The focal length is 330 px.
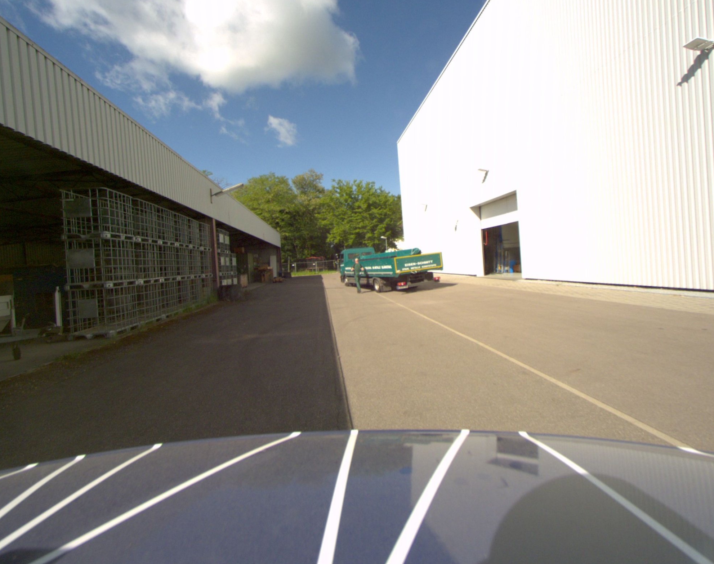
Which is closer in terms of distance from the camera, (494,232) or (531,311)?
(531,311)

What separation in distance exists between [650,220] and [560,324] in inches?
204

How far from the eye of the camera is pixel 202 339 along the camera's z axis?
26.2 ft

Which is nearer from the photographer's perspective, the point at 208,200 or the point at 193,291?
the point at 193,291

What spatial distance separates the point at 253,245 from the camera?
40988 millimetres

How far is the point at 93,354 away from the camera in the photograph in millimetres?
6698

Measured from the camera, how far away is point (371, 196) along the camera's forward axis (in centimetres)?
5180

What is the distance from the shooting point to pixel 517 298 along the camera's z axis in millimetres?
11433

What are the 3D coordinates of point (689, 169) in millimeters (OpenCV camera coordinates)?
(8442, -2859, 8284)

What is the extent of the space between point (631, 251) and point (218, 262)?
55.3ft

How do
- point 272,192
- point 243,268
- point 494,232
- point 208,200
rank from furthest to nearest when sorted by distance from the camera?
point 272,192
point 243,268
point 494,232
point 208,200

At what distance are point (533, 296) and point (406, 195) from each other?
2508cm

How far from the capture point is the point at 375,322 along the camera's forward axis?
30.3ft

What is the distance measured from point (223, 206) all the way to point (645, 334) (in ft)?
55.3

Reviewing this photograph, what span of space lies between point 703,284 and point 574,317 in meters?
3.58

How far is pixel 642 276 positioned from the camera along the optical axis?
9860mm

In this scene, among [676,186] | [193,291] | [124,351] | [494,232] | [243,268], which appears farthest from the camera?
[243,268]

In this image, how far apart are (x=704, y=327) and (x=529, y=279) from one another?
9290mm

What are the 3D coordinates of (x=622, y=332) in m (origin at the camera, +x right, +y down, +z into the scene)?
(4.99, 0.94, 6.28)

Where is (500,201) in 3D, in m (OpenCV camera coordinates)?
(7.92, -4.49, 18.03)

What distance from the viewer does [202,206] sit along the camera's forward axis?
13653mm

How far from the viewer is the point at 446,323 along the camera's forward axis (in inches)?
339
